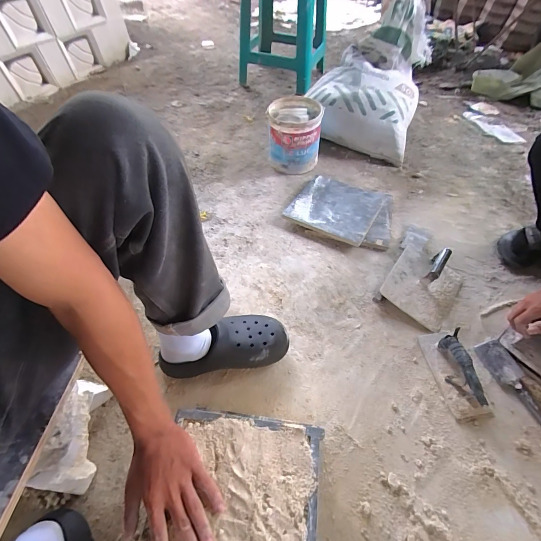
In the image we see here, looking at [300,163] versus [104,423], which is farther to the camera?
[300,163]

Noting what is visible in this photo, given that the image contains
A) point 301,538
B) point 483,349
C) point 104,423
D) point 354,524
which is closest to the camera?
point 301,538

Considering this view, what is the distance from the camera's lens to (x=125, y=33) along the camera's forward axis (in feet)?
5.388

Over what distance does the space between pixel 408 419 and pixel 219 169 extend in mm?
959

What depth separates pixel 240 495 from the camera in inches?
16.37

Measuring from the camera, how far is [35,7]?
4.491ft

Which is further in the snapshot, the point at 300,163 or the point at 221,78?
the point at 221,78

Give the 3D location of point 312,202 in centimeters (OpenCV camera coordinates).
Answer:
(13.5, -21.6, 96.1)

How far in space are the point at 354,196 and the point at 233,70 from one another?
1132 millimetres

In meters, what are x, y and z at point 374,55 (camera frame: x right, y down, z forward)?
(0.388, -0.802, 1.125)

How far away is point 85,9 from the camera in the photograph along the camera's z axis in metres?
1.481

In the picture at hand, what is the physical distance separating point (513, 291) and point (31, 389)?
3.395 ft

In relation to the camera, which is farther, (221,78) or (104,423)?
(221,78)

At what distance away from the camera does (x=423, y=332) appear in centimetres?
72.2

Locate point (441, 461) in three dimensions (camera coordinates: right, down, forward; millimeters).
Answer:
(320, 358, 566)

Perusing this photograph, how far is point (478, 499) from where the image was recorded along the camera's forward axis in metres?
0.535

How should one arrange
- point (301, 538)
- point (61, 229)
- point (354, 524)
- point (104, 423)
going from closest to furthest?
point (61, 229)
point (301, 538)
point (354, 524)
point (104, 423)

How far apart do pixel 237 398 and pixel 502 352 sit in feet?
1.951

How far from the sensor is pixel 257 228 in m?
0.932

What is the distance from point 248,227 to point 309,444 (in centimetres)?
63.3

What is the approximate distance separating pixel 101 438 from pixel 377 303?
67.2 cm

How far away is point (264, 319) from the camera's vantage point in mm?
666

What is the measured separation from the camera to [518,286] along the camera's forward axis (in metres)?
0.809
